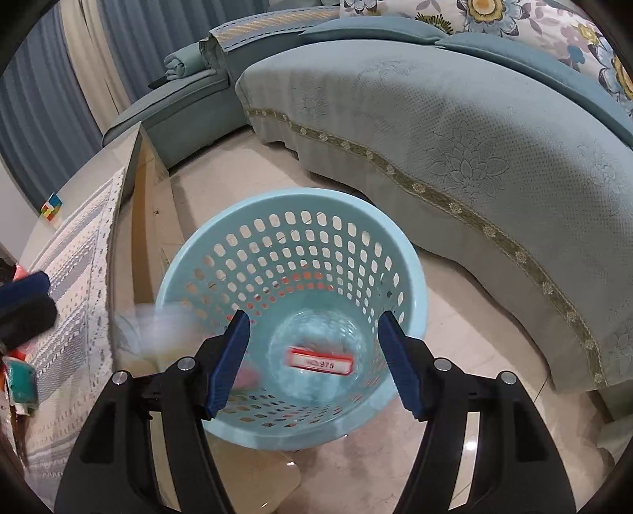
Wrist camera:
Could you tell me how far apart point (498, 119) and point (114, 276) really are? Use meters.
0.519 meters

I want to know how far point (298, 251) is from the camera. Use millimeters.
354 millimeters

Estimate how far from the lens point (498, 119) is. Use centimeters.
23.3 centimeters

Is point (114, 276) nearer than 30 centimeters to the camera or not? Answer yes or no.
yes

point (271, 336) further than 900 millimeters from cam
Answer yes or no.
no

